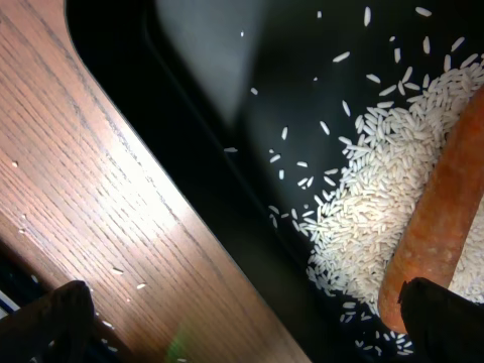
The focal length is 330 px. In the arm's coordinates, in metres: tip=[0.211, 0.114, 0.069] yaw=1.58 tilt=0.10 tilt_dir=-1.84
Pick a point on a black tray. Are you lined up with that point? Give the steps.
Black tray: pixel (175, 67)
Where the gripper would land: (258, 185)
Error right in the image ≈ -0.038 m
Error up in the image ≈ 0.055 m
Image right, in the arm's axes = (cos(yaw), sin(yaw)) = (cos(1.58), sin(1.58)) = (-0.009, 1.000)
Image up, in the arm's axes = (-sin(yaw), cos(yaw)) = (-1.000, -0.009)
Move = error right * image right + error up * image up = -0.038 * (-0.009, 1.000) + 0.055 * (-1.000, -0.009) = (-0.055, -0.038) m
Goal = tip + move = (0.211, 0.114) + (-0.055, -0.038) = (0.156, 0.076) m
Length of the move = sqrt((-0.055)^2 + (-0.038)^2) = 0.067 m
Lined up (within 0.02 m)? 0.067 >= 0.02, so no
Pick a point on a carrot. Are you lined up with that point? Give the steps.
Carrot: pixel (431, 245)
Where the gripper would land: (258, 185)
Error right in the image ≈ 0.079 m
Error up in the image ≈ -0.015 m
Image right, in the arm's axes = (cos(yaw), sin(yaw)) = (cos(1.58), sin(1.58)) = (-0.009, 1.000)
Image up, in the arm's axes = (-sin(yaw), cos(yaw)) = (-1.000, -0.009)
Move = error right * image right + error up * image up = 0.079 * (-0.009, 1.000) + (-0.015) * (-1.000, -0.009) = (0.014, 0.079) m
Goal = tip + move = (0.211, 0.114) + (0.014, 0.079) = (0.225, 0.193) m
Length of the move = sqrt(0.014^2 + 0.079^2) = 0.080 m
Lined up (within 0.02 m)? 0.080 >= 0.02, so no
